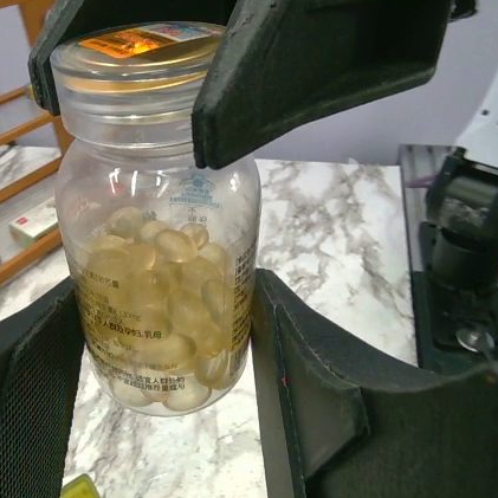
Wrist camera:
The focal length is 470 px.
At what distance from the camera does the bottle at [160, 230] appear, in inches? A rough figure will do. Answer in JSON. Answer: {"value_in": 4}
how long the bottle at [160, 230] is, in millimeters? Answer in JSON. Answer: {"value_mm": 96}
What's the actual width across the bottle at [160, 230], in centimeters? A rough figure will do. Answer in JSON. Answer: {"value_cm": 5}
